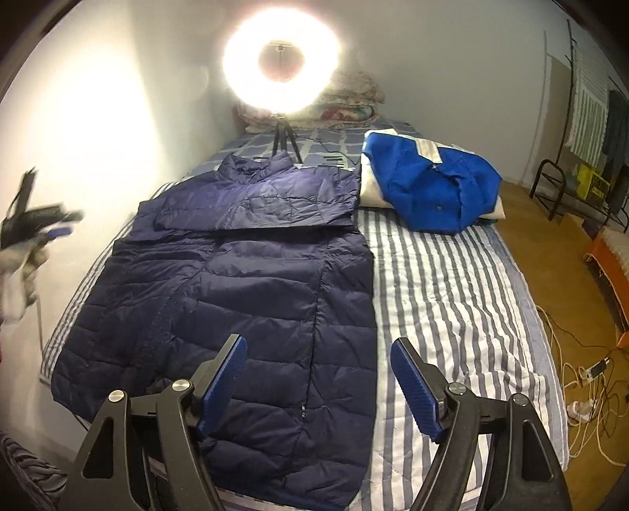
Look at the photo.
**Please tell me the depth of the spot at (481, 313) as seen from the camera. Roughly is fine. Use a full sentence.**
Seen from the camera, the spot at (481, 313) lies at a depth of 0.29 metres.

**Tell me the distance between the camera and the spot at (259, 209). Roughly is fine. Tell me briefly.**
The depth at the spot at (259, 209) is 0.45 metres.

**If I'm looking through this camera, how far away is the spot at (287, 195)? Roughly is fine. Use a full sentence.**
The spot at (287, 195) has a depth from the camera of 0.48 metres.

